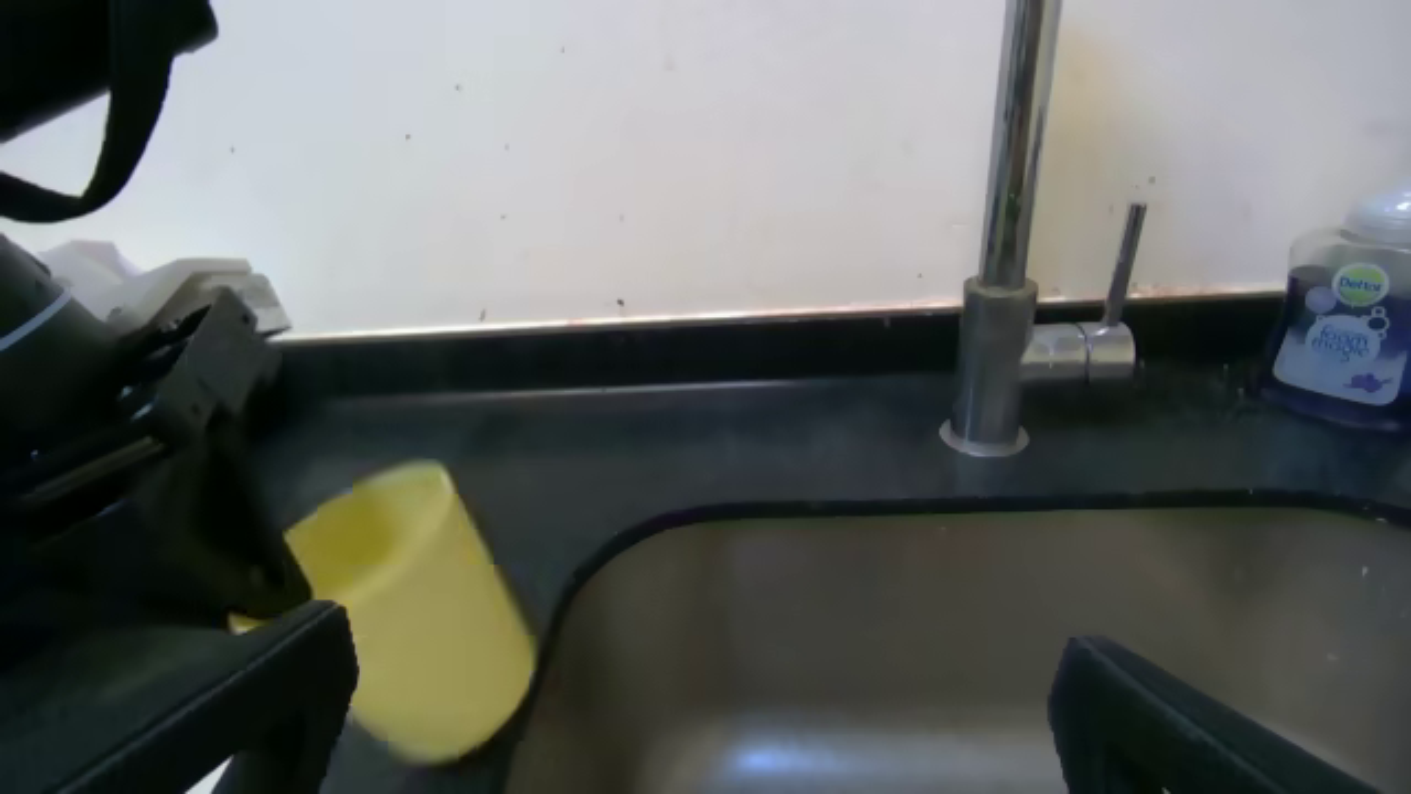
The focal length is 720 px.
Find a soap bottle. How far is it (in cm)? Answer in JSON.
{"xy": [1345, 309], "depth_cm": 40.7}
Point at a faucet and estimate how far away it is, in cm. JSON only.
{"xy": [1013, 221], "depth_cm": 36.3}
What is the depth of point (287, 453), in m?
0.474
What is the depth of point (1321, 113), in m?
0.429
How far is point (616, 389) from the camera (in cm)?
51.0
